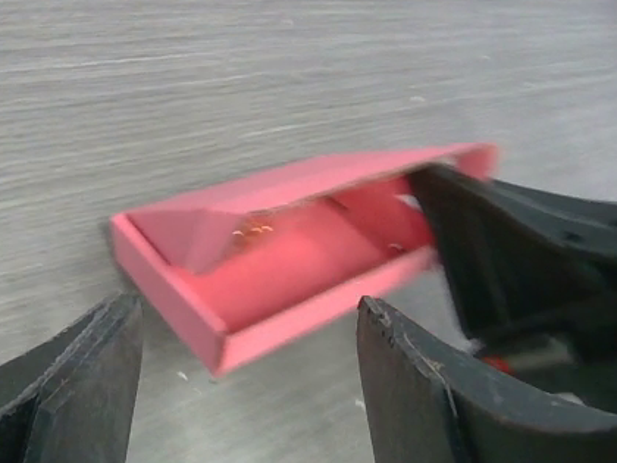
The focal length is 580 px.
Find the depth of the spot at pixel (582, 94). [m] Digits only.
0.515
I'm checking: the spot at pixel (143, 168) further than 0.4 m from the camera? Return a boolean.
False
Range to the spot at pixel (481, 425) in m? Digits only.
0.072
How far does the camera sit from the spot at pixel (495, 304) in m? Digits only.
0.239
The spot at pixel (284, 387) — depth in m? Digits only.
0.274
